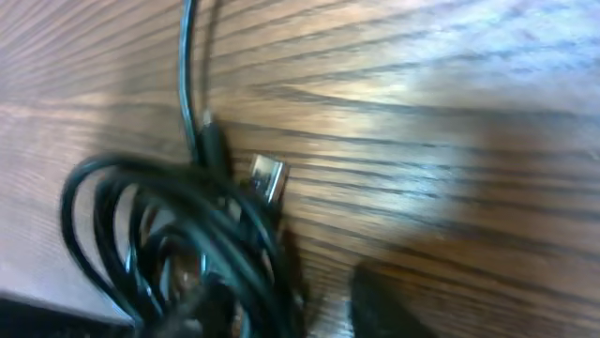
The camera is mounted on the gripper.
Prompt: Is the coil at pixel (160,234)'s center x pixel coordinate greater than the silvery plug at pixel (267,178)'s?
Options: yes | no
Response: no

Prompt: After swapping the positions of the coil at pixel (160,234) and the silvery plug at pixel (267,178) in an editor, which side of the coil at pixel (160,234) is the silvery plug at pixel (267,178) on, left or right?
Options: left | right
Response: left

